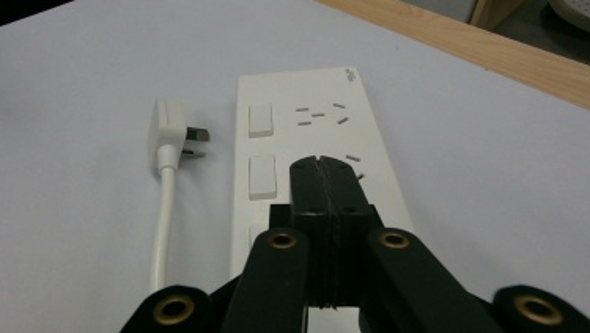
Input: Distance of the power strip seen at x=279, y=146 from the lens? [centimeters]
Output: Roughly 19.5 cm from the viewpoint.
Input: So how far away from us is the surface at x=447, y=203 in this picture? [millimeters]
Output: 196 mm from the camera.
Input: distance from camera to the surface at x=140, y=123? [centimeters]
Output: Estimated at 25.0 cm.
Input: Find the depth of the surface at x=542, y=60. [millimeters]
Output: Depth: 312 mm.
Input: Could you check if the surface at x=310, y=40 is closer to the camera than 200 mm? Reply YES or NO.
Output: NO.
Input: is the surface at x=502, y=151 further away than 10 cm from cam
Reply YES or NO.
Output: YES.
